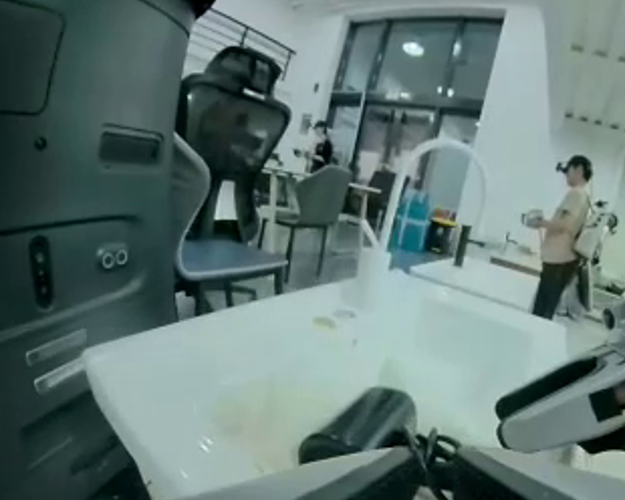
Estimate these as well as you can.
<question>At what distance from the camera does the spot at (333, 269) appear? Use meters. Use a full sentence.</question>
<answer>Measured from the camera, the spot at (333, 269) is 2.710m away.</answer>
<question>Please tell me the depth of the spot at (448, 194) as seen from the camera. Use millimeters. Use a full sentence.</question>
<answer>The camera is separated from the spot at (448, 194) by 4657mm.</answer>
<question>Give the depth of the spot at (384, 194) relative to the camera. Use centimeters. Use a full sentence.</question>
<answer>The spot at (384, 194) has a depth from the camera of 288.9cm.</answer>
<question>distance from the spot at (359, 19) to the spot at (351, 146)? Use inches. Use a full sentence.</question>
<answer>A string stretched from the spot at (359, 19) to the spot at (351, 146) would measure 103.3in.</answer>
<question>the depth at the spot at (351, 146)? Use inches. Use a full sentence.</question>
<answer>The camera sees the spot at (351, 146) at a depth of 228.8in.</answer>
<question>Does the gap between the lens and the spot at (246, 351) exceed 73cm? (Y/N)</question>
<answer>N</answer>
